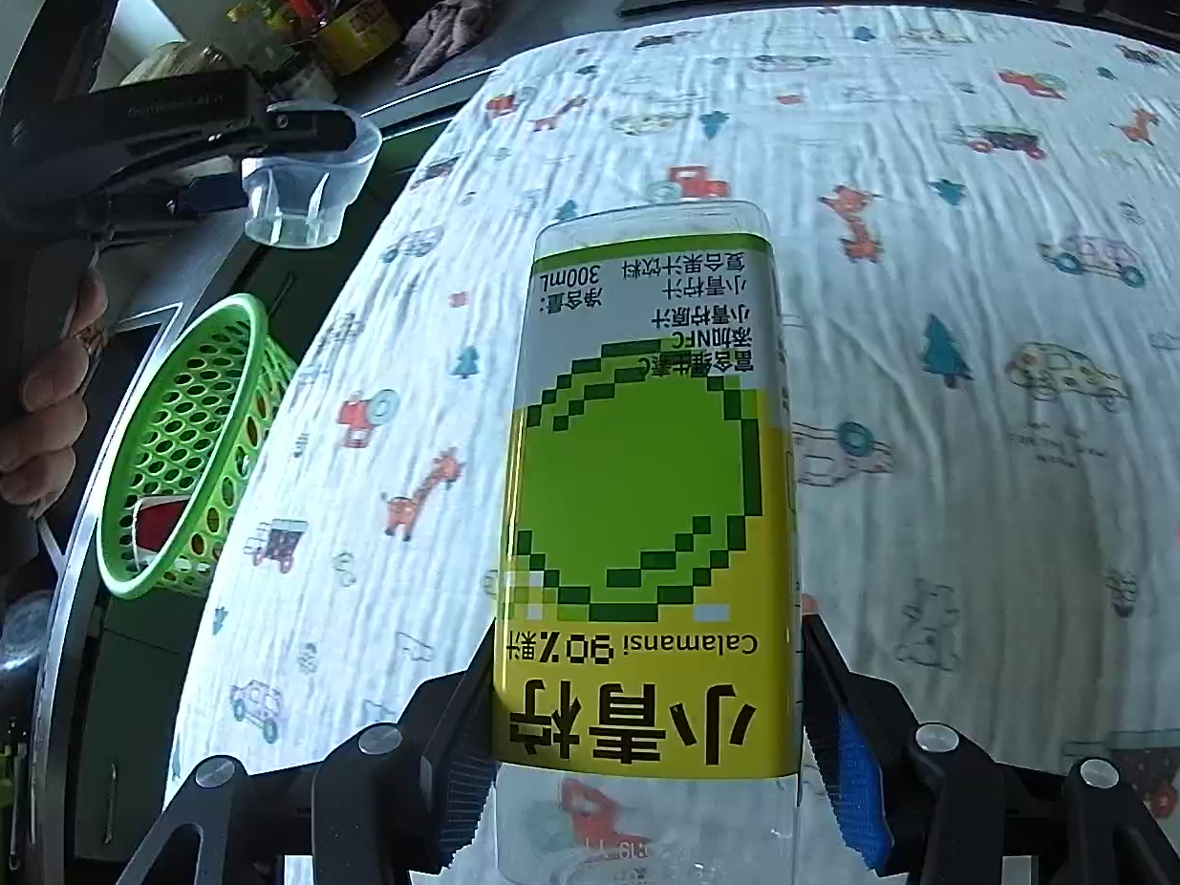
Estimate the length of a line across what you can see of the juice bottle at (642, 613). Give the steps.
True span ≈ 4.8 cm
Opposite edges: (498, 613), (797, 613)
Span in the image = 797 − 498 = 299 px
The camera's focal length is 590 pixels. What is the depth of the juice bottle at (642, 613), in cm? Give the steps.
Distance = focal length × true span ÷ span in the image = 590 × 4.8 ÷ 299 = 9.5 cm
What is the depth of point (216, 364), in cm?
45.0
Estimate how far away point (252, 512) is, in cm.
28.7
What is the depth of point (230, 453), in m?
0.309
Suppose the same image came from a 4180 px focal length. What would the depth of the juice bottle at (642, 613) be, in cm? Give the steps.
Distance = focal length × true span ÷ span in the image = 4180 × 4.8 ÷ 299 = 67.1 cm
